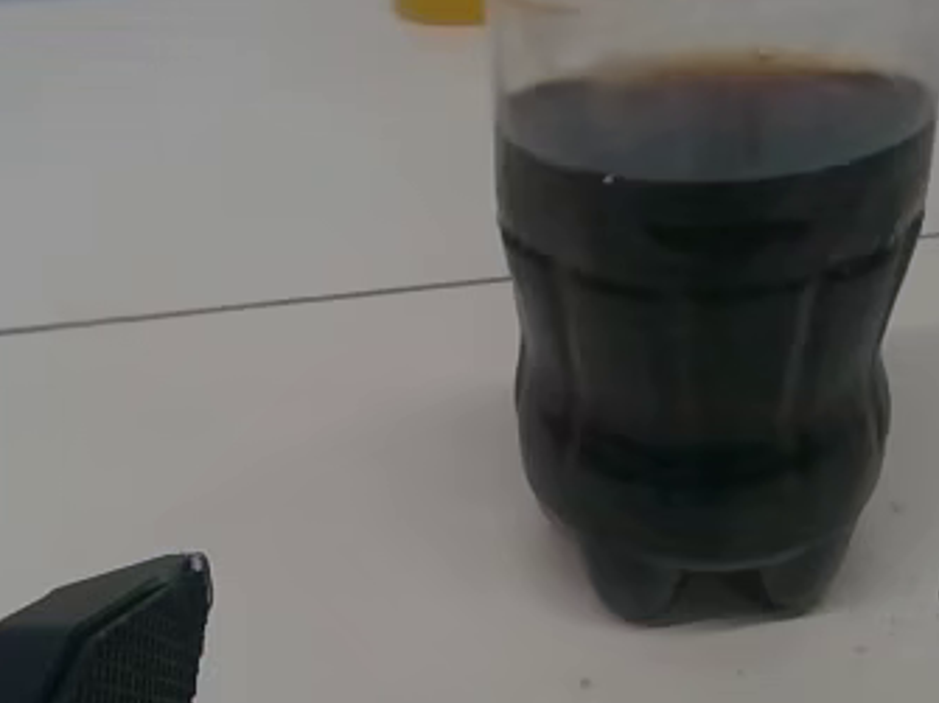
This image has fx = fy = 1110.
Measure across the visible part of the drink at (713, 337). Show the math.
Actual span ≈ 5.6 cm
Endpoints: (522, 337), (881, 337)
Span in pixels = 881 - 522 = 359 px
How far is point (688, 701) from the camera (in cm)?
18.5
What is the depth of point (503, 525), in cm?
21.9
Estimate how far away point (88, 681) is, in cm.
7.3
